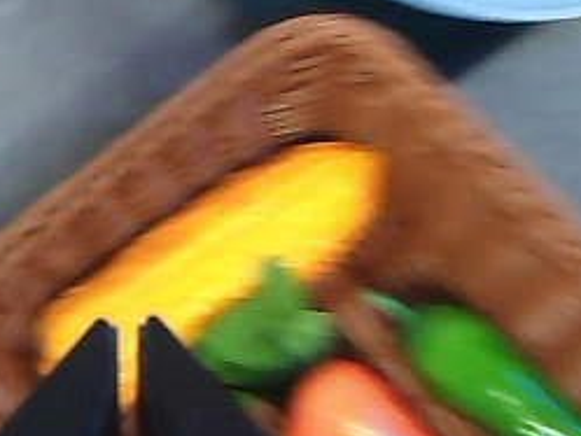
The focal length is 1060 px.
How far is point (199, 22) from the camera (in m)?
0.46
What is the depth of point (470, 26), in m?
0.43
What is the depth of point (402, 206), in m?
0.39
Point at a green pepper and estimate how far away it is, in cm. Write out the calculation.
Position in the image: (269, 334)
Edges: (235, 306), (300, 371)
Size in pixels = √((300 − 235)² + (371 − 306)²) = 92 px
True size ≈ 3.3 cm
Depth = focal length × true size / size in pixels = 1060 × 3.3 / 92 = 38.0 cm
